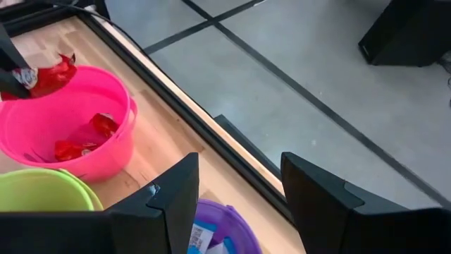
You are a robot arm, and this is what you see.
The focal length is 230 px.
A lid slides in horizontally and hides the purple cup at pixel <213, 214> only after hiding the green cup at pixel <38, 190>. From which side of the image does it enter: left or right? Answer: Left
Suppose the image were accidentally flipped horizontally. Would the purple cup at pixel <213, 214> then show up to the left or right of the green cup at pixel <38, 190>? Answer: Left
